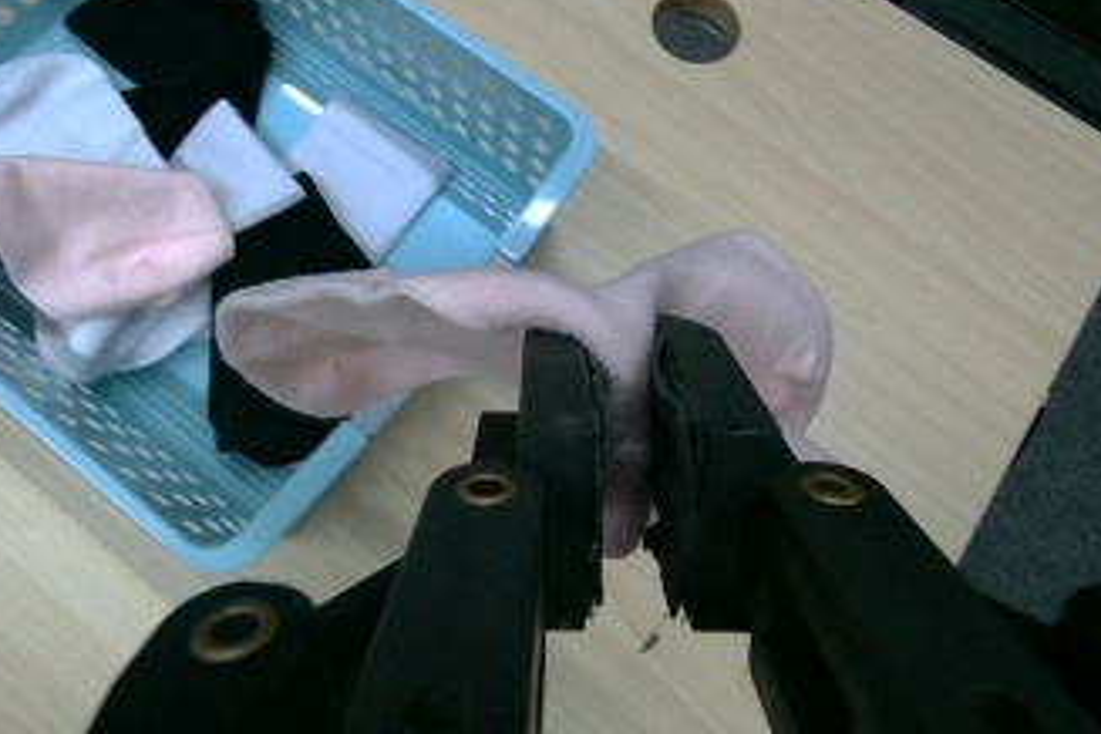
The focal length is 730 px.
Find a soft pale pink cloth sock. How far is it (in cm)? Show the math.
Location: (109, 237)
Endpoints: (40, 159), (40, 311)
Size in pixels = 311 - 159 = 152 px
Real size: about 5.9 cm
Depth = focal length * real size / size in pixels = 730 * 5.9 / 152 = 28.3 cm
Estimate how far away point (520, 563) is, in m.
0.061
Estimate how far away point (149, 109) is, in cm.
35.1
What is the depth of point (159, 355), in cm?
31.4
